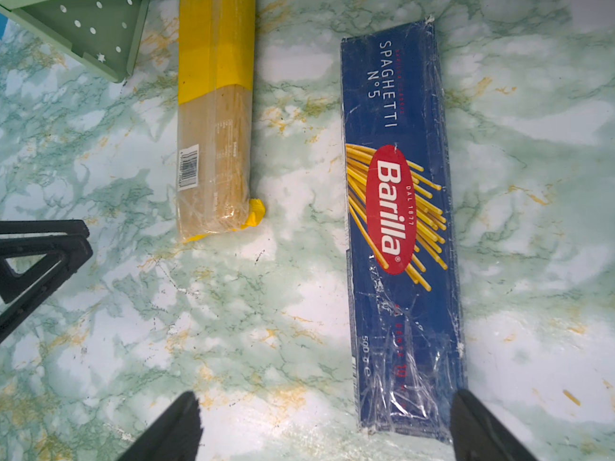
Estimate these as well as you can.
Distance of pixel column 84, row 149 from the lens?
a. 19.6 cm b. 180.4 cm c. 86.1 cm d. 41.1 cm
d. 41.1 cm
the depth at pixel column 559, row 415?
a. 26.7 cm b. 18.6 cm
b. 18.6 cm
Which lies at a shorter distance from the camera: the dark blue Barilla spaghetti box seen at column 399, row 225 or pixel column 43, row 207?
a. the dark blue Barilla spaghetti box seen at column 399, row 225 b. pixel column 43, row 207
a. the dark blue Barilla spaghetti box seen at column 399, row 225
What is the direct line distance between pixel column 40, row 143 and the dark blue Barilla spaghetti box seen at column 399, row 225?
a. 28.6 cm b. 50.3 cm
b. 50.3 cm
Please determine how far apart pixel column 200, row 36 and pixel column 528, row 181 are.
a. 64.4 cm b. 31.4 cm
b. 31.4 cm
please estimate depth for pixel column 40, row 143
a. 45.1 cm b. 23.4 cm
a. 45.1 cm
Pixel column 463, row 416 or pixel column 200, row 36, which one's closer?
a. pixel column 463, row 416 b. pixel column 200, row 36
a. pixel column 463, row 416
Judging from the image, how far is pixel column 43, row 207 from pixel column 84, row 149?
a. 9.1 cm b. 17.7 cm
a. 9.1 cm
